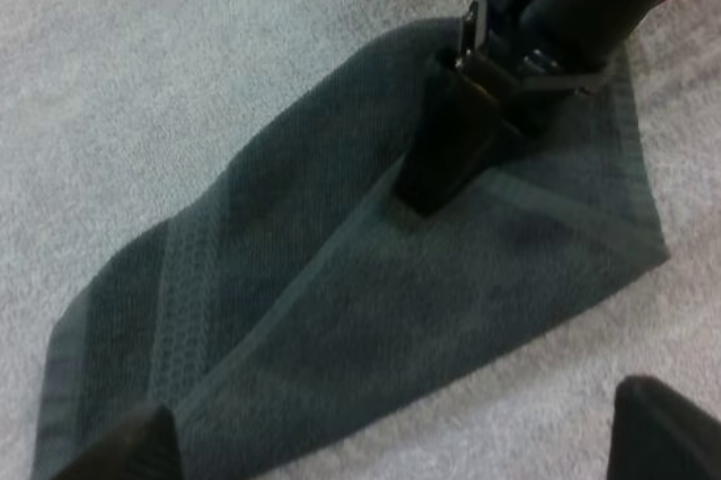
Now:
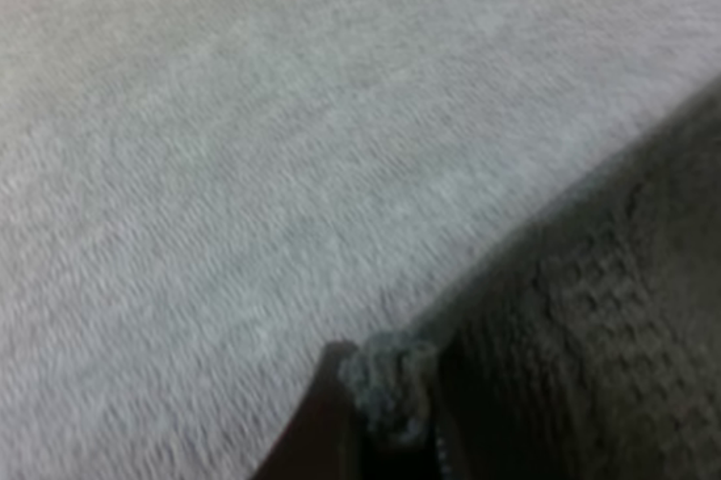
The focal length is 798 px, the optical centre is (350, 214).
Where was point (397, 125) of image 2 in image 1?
out of view
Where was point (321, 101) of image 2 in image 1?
out of view
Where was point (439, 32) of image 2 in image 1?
out of view
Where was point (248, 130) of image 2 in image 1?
out of view
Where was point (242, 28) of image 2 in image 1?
out of view
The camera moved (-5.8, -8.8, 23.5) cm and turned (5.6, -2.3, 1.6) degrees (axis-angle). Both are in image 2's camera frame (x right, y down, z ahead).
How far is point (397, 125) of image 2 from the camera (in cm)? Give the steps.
Match in image 1: out of view, so can't triangulate
Depth: about 25.0 cm
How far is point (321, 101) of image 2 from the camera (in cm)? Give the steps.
Match in image 1: out of view, so can't triangulate
Depth: about 25.7 cm
